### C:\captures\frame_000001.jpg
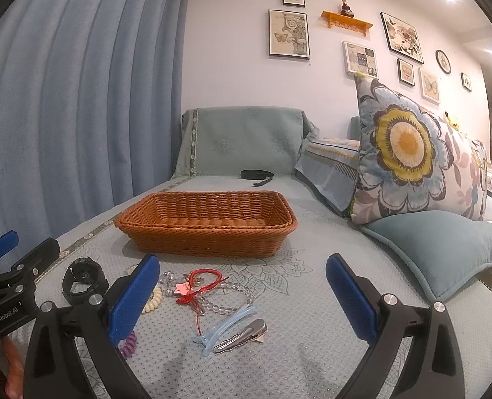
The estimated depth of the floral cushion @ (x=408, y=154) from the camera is 336 mm.
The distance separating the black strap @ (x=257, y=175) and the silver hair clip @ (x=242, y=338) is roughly 979 mm.
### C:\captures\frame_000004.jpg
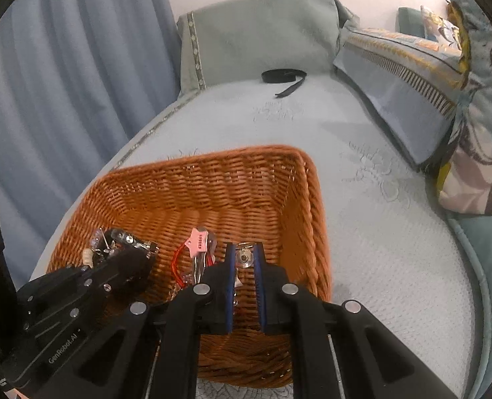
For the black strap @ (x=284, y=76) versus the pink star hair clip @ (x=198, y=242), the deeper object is the black strap.
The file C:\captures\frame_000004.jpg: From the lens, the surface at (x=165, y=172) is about 224 mm away.
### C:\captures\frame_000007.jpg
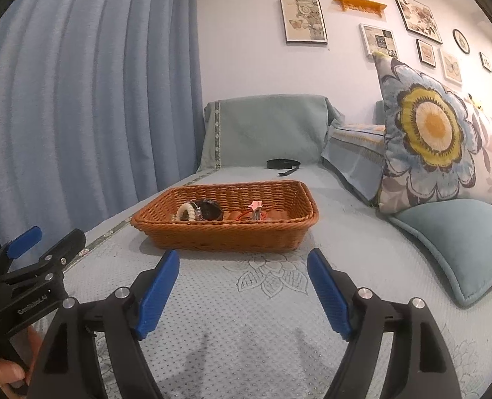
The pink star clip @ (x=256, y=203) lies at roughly 336 mm from the camera.
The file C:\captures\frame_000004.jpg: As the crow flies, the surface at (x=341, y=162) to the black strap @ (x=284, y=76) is 593 mm.
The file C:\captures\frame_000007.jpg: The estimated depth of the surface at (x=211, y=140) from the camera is 1231 mm.
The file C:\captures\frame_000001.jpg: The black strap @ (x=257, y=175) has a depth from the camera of 1102 mm.
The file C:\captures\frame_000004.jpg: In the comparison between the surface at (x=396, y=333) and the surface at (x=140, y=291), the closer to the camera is the surface at (x=396, y=333).
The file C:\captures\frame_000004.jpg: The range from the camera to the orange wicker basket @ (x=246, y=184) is 211 mm.
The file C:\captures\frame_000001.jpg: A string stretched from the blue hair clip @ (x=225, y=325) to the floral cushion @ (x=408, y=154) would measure 469 mm.
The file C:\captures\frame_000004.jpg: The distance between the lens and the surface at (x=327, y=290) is 95 mm.
